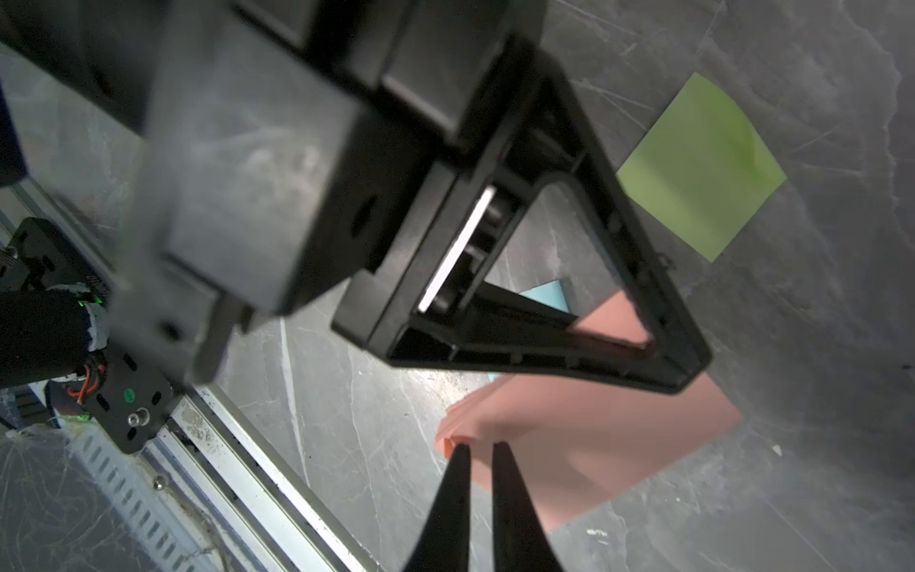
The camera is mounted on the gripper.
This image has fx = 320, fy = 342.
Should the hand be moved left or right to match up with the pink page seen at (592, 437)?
right
